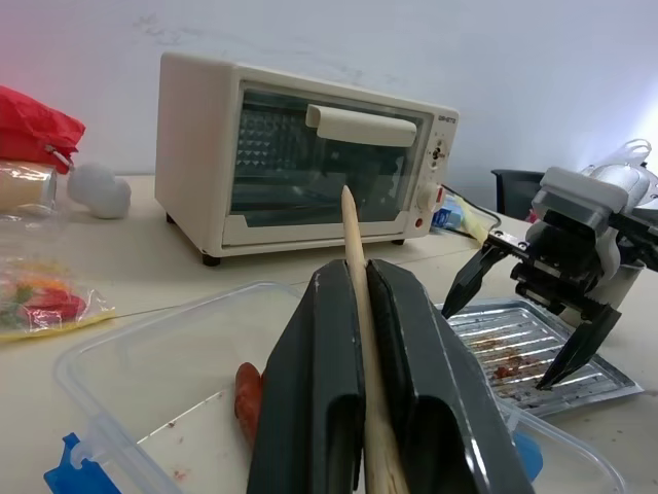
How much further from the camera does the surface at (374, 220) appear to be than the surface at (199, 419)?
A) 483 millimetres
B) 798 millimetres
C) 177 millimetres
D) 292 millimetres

D) 292 millimetres

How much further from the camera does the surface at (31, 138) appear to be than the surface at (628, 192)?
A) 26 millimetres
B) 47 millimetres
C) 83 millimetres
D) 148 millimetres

D) 148 millimetres

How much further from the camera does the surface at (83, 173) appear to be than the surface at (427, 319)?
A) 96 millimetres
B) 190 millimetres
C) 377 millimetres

C) 377 millimetres

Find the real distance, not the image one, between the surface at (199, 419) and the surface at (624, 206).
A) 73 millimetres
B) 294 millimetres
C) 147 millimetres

B) 294 millimetres

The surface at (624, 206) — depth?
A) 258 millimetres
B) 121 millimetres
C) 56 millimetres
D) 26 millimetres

A) 258 millimetres

